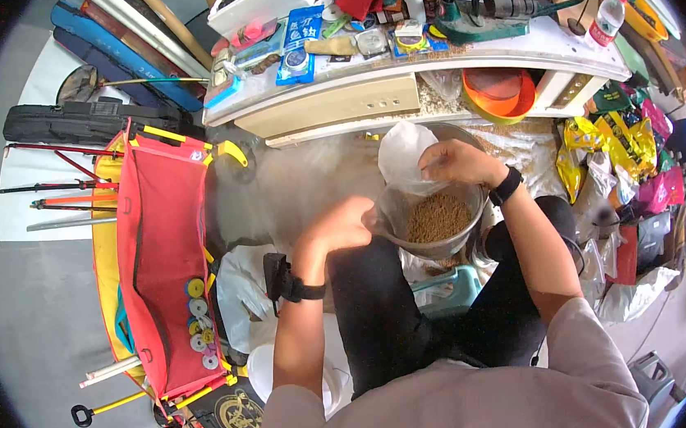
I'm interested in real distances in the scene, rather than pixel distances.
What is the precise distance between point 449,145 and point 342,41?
0.37 metres

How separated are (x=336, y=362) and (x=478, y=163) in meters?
0.62

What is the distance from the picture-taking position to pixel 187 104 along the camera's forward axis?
107.5 centimetres

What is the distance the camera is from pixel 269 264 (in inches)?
14.03

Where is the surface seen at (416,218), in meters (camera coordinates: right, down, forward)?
(0.131, 0.007, 0.435)

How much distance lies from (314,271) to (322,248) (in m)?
0.03

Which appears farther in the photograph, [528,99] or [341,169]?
[341,169]

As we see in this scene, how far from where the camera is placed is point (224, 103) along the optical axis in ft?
2.06

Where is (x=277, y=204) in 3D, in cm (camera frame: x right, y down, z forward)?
(-27.8, -3.9, 104.4)

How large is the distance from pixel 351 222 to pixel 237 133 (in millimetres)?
1083

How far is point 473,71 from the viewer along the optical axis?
0.59 m

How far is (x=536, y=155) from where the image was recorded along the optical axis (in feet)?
2.27

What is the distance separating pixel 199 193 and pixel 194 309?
0.41m

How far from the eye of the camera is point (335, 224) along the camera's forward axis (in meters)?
0.34

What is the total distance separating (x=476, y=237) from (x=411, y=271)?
252 millimetres

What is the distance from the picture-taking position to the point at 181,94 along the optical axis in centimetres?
103.7

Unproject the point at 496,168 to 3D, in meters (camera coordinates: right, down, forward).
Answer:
(0.208, -0.062, 0.292)

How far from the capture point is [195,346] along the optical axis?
26.49 inches

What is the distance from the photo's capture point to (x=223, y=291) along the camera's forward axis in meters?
0.91
